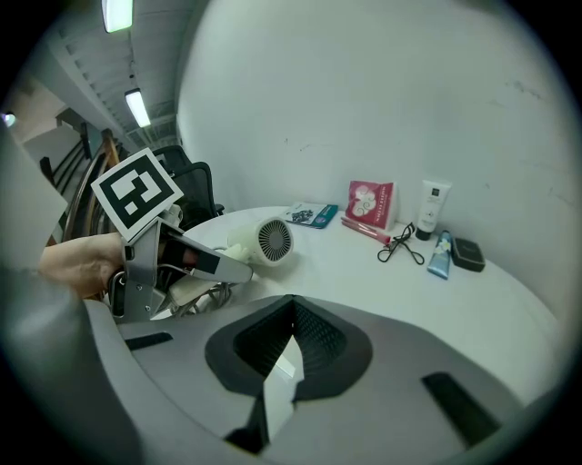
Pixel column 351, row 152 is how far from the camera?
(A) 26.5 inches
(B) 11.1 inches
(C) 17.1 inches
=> B
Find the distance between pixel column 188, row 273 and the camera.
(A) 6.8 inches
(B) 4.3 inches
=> B
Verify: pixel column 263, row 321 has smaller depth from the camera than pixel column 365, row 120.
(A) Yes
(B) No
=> A
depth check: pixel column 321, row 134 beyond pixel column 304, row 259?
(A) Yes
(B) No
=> A
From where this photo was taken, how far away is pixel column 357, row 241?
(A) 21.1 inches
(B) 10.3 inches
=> B
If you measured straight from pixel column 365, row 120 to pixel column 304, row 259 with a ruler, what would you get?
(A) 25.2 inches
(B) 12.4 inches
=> B
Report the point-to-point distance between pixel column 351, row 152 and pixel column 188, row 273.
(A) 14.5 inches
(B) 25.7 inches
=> A
